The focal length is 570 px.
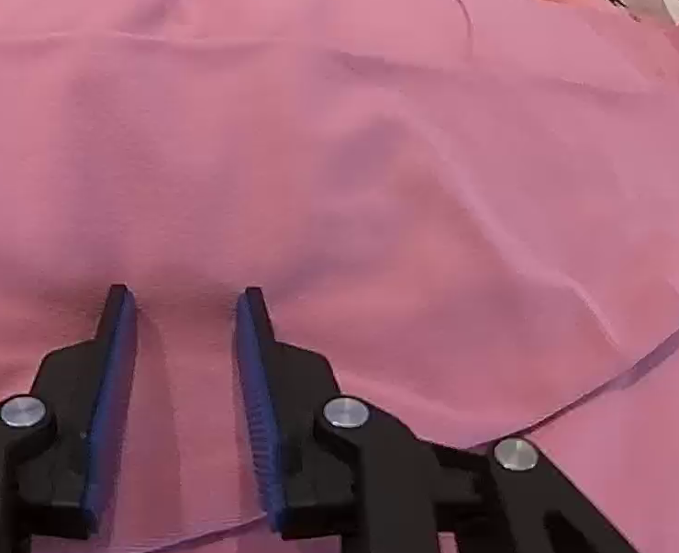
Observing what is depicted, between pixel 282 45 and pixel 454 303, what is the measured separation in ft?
0.292

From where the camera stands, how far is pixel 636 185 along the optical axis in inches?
7.38

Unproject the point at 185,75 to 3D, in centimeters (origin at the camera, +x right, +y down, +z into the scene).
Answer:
(-4.0, -5.3, 13.9)

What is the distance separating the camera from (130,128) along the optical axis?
0.124 m

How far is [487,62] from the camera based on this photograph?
0.634 ft

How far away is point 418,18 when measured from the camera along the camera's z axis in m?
0.197

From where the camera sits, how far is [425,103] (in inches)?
6.57

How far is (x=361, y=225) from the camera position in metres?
0.136

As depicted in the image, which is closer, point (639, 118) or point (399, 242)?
point (399, 242)

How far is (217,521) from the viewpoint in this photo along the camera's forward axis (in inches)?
3.72

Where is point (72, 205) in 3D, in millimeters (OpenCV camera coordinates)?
(-56, -14, 110)

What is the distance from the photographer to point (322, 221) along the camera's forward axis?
133mm

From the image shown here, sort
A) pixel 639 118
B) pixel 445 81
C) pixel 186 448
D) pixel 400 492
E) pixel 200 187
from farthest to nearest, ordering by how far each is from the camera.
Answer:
pixel 639 118 → pixel 445 81 → pixel 200 187 → pixel 186 448 → pixel 400 492

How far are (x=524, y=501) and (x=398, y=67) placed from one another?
13.8 cm

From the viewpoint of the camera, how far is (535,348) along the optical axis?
13.9 cm

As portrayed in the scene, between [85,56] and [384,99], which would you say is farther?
[384,99]

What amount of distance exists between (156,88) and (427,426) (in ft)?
0.344

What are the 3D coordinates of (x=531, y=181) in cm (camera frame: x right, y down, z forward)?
(6.1, -2.6, 16.7)

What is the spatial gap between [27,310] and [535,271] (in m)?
0.123

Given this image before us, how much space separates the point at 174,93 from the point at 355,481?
10.5cm

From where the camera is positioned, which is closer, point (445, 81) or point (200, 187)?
point (200, 187)

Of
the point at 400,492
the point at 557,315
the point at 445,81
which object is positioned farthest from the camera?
the point at 445,81

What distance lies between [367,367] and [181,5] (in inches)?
5.09
